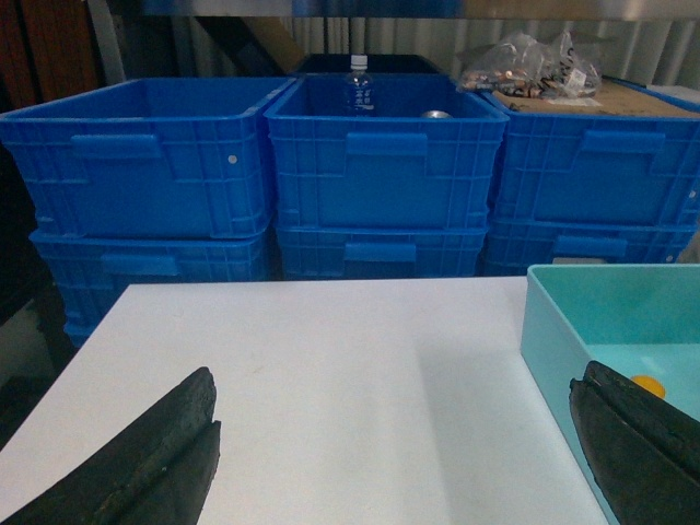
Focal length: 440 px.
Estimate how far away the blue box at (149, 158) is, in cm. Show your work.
Physical size ~ 30.7 cm
Edge pixels: (14, 158), (270, 158)
Size in pixels = 270 - 14 = 256 px
Distance from the camera = focal length * physical size / size in pixels = 440 * 30.7 / 256 = 52.8 cm
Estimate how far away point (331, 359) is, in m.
0.468
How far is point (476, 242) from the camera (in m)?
0.643
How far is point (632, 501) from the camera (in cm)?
8.3
